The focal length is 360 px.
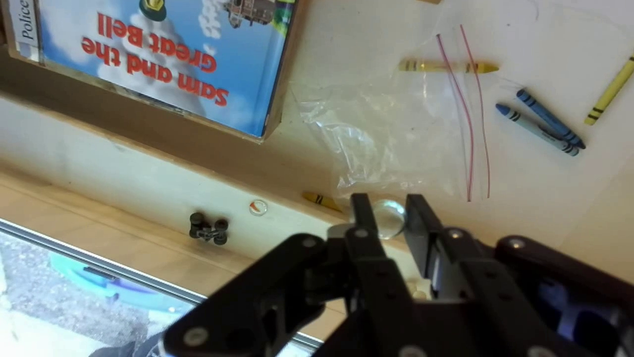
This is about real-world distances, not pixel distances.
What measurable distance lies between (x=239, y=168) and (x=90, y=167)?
147mm

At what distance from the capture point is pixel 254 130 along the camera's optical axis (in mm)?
320

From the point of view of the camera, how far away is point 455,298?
10.6 centimetres

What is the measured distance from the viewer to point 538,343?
7.2 cm

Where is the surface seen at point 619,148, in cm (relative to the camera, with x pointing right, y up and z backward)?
(27.8, 2.9, -33.6)

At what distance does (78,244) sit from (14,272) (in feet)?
11.45

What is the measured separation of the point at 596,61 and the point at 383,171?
0.20 meters

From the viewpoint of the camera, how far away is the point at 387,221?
0.18m

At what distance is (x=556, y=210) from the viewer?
37.9cm

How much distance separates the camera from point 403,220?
17.2cm

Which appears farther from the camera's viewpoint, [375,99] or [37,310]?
[37,310]

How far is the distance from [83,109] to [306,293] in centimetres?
41.5

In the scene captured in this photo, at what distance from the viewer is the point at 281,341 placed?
10.5 cm

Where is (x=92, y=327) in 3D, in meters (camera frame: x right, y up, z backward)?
(-1.935, -1.268, -3.110)

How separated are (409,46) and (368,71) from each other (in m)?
0.04

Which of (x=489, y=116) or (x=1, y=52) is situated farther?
(x=1, y=52)

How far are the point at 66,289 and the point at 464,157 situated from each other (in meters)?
3.48

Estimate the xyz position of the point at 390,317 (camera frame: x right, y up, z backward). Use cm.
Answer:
(1.6, -3.0, -7.9)

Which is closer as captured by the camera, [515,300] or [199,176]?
[515,300]

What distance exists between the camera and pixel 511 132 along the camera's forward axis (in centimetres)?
34.6

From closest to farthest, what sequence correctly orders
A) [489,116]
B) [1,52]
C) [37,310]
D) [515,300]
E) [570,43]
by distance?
[515,300], [570,43], [489,116], [1,52], [37,310]

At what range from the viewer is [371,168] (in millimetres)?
307

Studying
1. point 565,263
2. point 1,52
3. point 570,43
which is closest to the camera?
point 565,263
